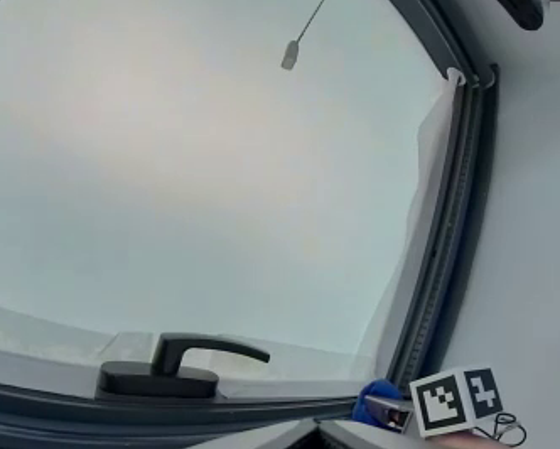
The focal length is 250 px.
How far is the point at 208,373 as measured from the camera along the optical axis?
9.59 inches

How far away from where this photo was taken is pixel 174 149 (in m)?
0.256

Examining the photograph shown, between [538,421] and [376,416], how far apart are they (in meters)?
0.264

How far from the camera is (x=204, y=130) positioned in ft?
0.889

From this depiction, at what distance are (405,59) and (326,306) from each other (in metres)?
0.491

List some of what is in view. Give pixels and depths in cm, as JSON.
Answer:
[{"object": "handle", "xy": [167, 355], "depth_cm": 21.4}, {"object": "cloth", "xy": [365, 411], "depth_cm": 30.1}]

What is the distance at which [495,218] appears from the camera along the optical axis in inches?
15.88

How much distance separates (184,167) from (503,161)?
0.585m

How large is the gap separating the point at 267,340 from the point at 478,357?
367mm

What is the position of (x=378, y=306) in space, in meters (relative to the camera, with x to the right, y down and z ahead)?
(0.173, 0.140, 0.409)

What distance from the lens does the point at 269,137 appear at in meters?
0.307

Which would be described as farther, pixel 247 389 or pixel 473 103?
pixel 473 103

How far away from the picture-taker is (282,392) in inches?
11.27

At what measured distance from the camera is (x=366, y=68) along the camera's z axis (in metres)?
0.390

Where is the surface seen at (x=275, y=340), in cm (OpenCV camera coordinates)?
(-0.8, 15.0, 31.2)

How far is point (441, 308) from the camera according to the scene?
390 millimetres

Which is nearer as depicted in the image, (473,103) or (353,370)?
(353,370)

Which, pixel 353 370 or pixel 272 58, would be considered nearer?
pixel 272 58
